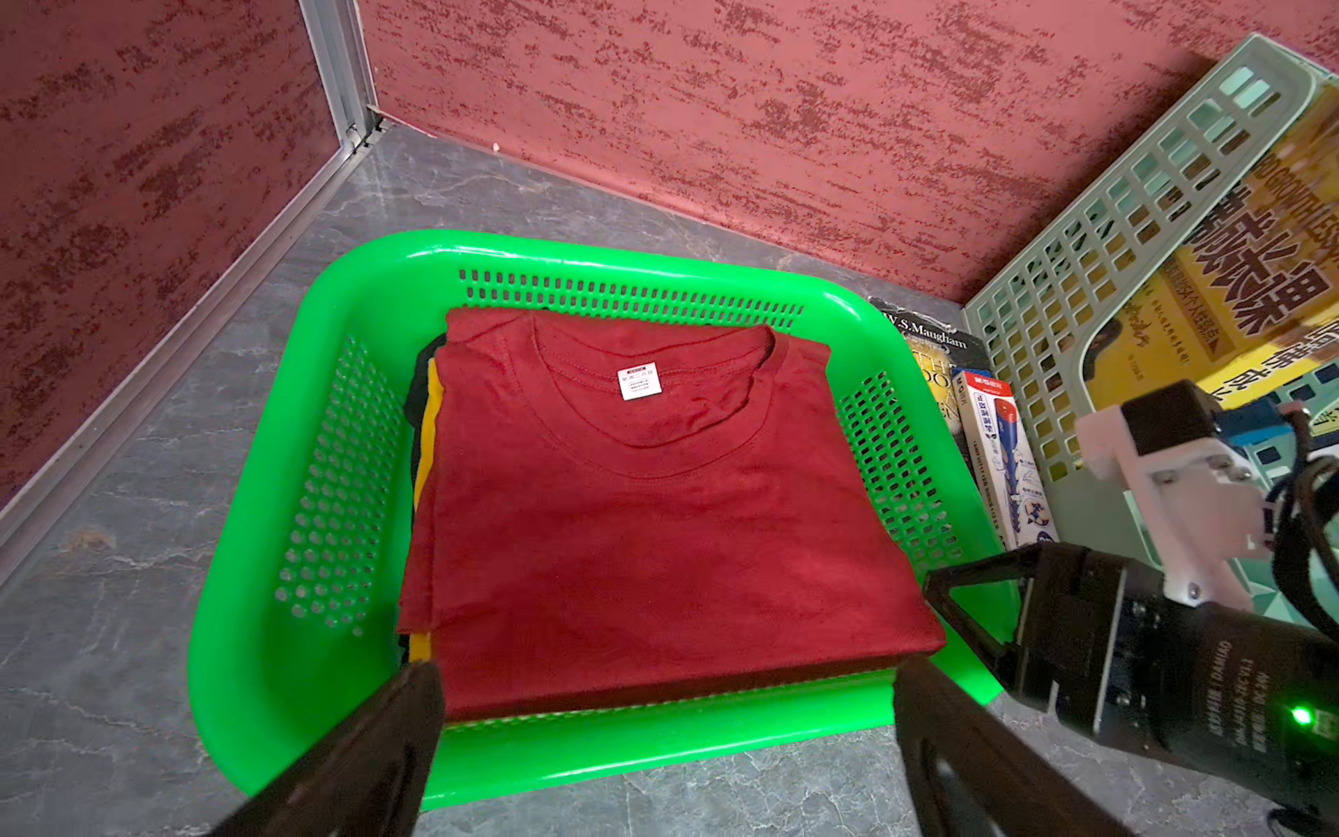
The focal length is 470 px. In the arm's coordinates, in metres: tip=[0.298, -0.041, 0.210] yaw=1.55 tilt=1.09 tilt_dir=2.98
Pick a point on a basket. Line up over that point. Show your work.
Basket: pixel (295, 649)
Spot straight below the gripper: (590, 718)
Offset right in the picture ≈ -0.115 m
Offset up in the picture ≈ 0.021 m
Picture right, in the arm's axes = (cos(yaw), sin(yaw)) = (cos(1.55), sin(1.55)) = (0.021, 1.000)
Picture up, in the arm's axes = (-sin(yaw), cos(yaw)) = (-1.000, 0.021)
Move = offset right × picture right + offset up × picture up = -0.115 × (0.021, 1.000) + 0.021 × (-1.000, 0.021) = (-0.023, -0.115) m
Target = tip + move = (0.298, -0.041) + (-0.023, -0.115) = (0.275, -0.156) m
Length of the move = √((-0.023)² + (-0.115)²) = 0.117 m
Lined up already (within 0.02 m)? 0.117 ≥ 0.02, so no
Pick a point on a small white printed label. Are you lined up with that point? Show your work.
Small white printed label: pixel (639, 381)
Spot straight below the gripper: (590, 718)
Offset right in the picture ≈ 0.020 m
Offset up in the picture ≈ 0.182 m
Picture right, in the arm's axes = (cos(yaw), sin(yaw)) = (cos(1.55), sin(1.55)) = (0.021, 1.000)
Picture up, in the arm's axes = (-sin(yaw), cos(yaw)) = (-1.000, 0.021)
Move = offset right × picture right + offset up × picture up = 0.020 × (0.021, 1.000) + 0.182 × (-1.000, 0.021) = (-0.182, 0.024) m
Target = tip + move = (0.298, -0.041) + (-0.182, 0.024) = (0.116, -0.017) m
Length of the move = √((-0.182)² + 0.024²) = 0.184 m
Lined up (within 0.02 m)? 0.184 ≥ 0.02, so no
